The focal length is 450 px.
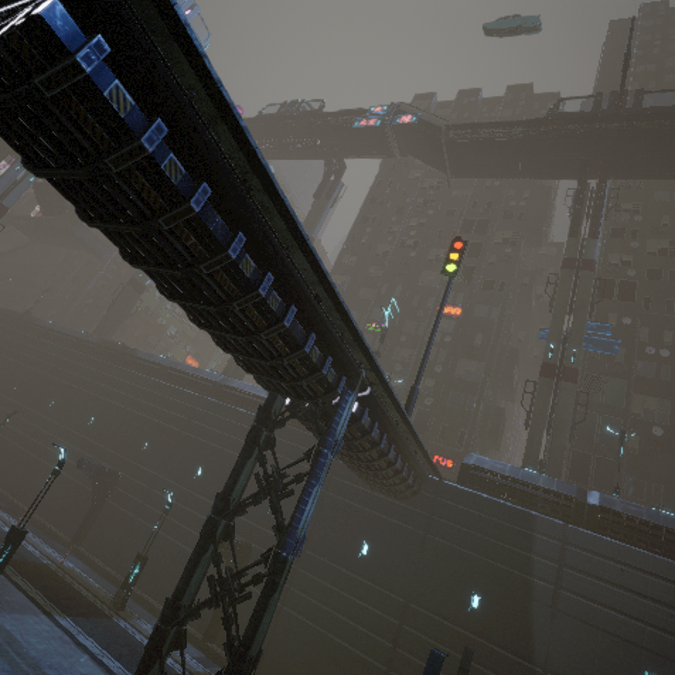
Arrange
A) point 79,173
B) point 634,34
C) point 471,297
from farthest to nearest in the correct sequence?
point 634,34, point 471,297, point 79,173

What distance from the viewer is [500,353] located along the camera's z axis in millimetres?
43419

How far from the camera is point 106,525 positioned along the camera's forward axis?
31.1 m

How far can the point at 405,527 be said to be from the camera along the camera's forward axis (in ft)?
82.3

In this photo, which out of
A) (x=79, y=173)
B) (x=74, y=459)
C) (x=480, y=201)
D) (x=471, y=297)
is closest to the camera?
(x=79, y=173)

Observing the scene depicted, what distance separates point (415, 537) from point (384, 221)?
36.2m

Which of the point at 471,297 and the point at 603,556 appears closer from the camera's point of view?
the point at 603,556

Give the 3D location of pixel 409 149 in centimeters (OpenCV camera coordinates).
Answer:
(700, -1860, 4328)

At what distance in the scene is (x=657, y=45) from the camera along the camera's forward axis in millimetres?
50042

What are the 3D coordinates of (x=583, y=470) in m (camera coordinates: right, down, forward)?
(16.56, 8.79, 32.74)

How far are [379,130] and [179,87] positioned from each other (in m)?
36.1

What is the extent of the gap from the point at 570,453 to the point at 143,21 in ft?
116

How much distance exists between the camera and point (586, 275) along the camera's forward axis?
3350cm

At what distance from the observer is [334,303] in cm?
1216

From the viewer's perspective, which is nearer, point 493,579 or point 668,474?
point 493,579

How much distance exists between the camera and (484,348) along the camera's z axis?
40.8 m

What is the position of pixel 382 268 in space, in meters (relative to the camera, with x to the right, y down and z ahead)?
(4.81, -7.76, 49.17)

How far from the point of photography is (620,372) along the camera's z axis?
1365 inches

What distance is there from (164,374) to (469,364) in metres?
25.9

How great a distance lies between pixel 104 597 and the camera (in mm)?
23645

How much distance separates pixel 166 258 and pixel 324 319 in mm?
4734

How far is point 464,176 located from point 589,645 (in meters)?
33.5

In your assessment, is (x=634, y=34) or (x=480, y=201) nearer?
(x=480, y=201)
